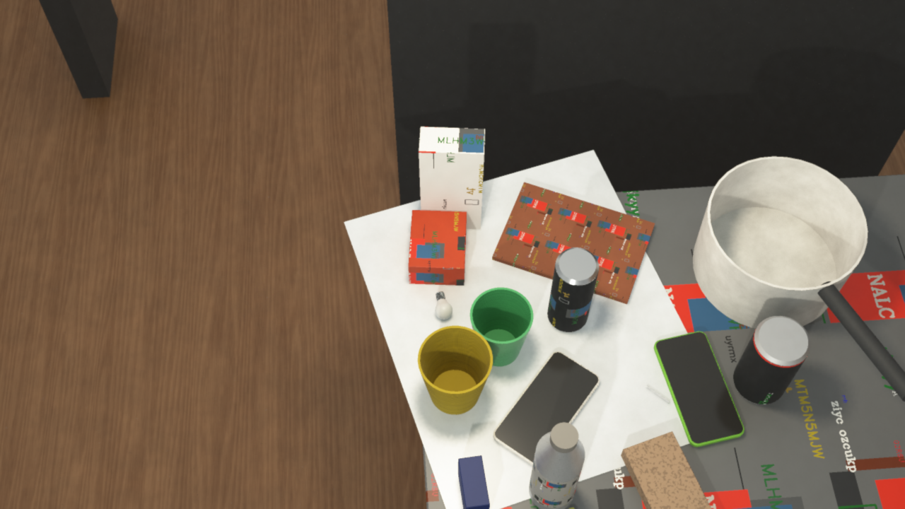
(1) What distance separates the book seen at x=570, y=225 from the camera, in feet? Just the number.
Solution: 5.0
(2) For this image, determine the depth of the phone seen at x=698, y=389. [feet] Just the number.
Solution: 4.6
(3) What's the extra depth of pixel x=165, y=466 beyond the bulb seen at x=442, y=306, in feet? Just the number.
Solution: 2.9
(4) The can seen at x=771, y=360 is how far from the camera, in feet? Just the number.
Solution: 4.3
